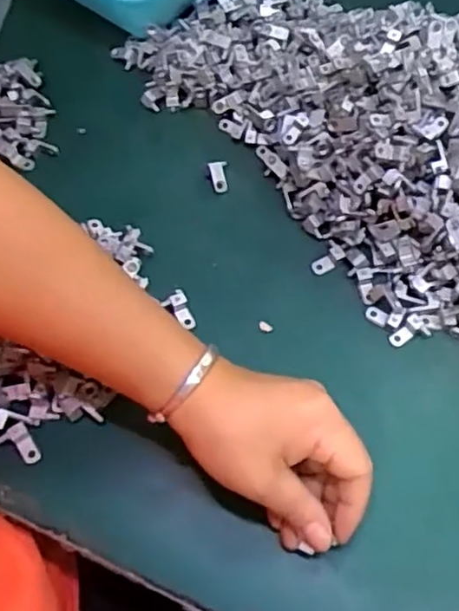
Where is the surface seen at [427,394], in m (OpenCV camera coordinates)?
(0.125, 0.056, 0.418)

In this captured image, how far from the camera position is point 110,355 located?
34.8 centimetres

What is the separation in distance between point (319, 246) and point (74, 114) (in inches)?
9.01

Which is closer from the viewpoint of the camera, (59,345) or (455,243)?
(59,345)

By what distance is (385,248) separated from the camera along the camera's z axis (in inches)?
17.17

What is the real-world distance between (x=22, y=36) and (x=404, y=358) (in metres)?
0.42

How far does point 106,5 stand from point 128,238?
0.21 m

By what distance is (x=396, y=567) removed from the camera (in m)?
0.38

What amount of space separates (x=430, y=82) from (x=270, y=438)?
0.27 meters

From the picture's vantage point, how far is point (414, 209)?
0.43 meters

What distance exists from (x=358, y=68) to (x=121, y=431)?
0.30m

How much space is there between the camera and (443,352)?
1.390 feet

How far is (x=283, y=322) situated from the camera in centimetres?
43.9

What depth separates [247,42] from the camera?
20.75 inches

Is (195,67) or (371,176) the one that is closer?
(371,176)

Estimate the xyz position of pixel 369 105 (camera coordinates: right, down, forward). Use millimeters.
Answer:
(100, -143, 453)

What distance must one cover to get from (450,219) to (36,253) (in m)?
0.25

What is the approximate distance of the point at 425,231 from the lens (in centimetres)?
42.9

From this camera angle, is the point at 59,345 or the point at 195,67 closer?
the point at 59,345

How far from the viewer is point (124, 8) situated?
50.7 centimetres

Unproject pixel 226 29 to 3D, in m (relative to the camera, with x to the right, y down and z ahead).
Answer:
(-0.003, -0.229, 0.526)

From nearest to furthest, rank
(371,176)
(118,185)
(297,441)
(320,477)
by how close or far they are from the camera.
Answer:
(297,441) < (320,477) < (371,176) < (118,185)

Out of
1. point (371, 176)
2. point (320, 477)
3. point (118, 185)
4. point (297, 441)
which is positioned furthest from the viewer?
point (118, 185)
